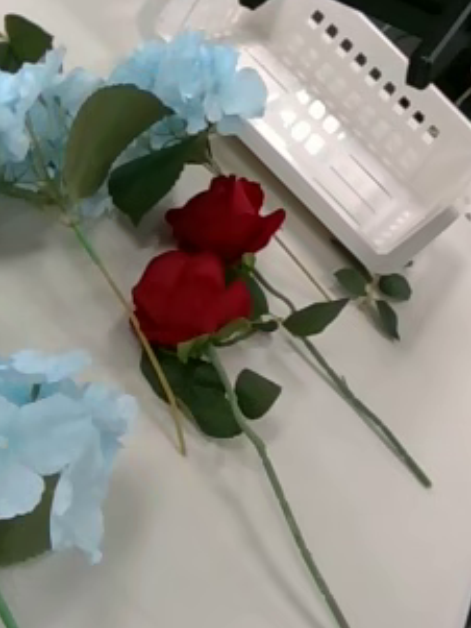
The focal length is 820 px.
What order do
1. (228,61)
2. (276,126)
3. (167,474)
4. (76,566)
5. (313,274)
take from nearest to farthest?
(76,566), (167,474), (228,61), (313,274), (276,126)

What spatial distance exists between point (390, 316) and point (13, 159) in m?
0.399

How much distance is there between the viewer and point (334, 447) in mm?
642

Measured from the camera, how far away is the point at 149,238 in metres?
0.665

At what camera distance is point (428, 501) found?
0.667 meters

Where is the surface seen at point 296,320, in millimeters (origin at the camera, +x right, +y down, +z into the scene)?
(50, 4, 656)

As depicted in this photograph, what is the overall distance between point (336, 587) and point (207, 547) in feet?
0.338

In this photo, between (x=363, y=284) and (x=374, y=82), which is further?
(x=374, y=82)

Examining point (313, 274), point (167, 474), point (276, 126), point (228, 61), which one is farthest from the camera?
point (276, 126)

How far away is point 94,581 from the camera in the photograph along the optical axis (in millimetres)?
467

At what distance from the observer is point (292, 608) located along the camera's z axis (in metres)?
0.530

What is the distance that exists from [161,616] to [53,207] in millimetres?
306

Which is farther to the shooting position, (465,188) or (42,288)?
(465,188)

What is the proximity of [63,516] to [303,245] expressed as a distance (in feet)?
1.548

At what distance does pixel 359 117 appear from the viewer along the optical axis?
99.4 cm

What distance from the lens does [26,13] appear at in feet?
2.495

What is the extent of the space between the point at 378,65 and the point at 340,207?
229 mm

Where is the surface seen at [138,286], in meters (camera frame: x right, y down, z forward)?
(-0.066, -0.020, 0.578)

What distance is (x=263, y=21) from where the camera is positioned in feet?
3.262

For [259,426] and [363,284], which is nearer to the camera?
[259,426]

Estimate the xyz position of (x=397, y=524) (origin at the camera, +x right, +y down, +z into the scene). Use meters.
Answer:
(0.125, 0.162, 0.631)

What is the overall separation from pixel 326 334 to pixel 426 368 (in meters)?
0.125

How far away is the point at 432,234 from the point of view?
77.1 centimetres
